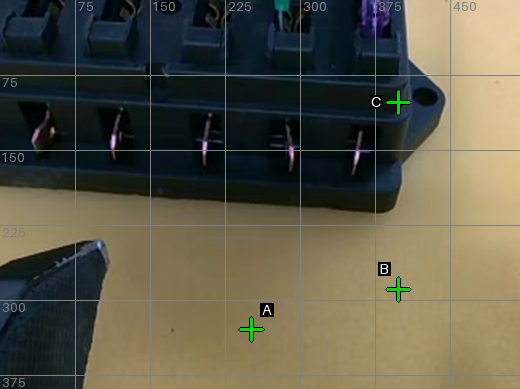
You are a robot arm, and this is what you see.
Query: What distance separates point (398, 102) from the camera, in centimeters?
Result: 11.1 cm.
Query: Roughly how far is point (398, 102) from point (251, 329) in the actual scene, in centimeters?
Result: 4.8 cm.
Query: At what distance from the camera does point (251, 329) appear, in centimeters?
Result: 11.2 cm.
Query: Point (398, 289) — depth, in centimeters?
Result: 11.6 cm.
